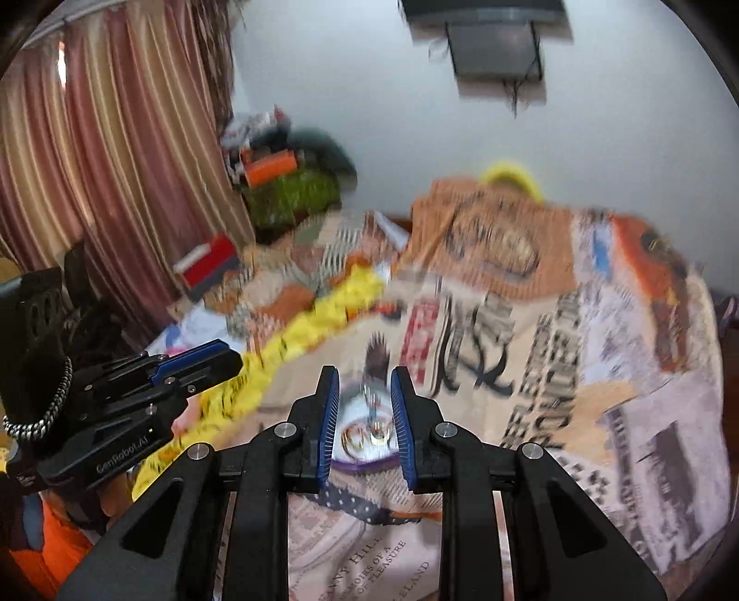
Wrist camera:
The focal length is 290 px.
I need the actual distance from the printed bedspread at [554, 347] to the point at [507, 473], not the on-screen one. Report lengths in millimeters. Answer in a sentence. The 3D distance between the printed bedspread at [554, 347] and the point at [507, 473] comes to 317mm.
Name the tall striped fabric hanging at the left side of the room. A curtain
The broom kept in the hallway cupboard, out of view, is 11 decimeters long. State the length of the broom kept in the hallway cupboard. The broom is 11 decimeters long.
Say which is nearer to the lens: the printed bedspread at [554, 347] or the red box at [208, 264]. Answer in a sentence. In the comparison between the printed bedspread at [554, 347] and the red box at [208, 264], the closer to the camera is the printed bedspread.
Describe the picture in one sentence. Black gripper jaws with blue inner pads are held over a bed with a printed cover in a room with pale walls and striped curtains.
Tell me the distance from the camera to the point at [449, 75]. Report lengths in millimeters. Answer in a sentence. The depth of the point at [449, 75] is 962mm.
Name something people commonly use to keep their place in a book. A bookmark
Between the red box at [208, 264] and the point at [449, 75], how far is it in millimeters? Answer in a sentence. Taking depth into account, the point at [449, 75] and the red box at [208, 264] are 1396mm apart.
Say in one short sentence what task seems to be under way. A gripper seems to be reaching toward a small container of trinkets on a bed.
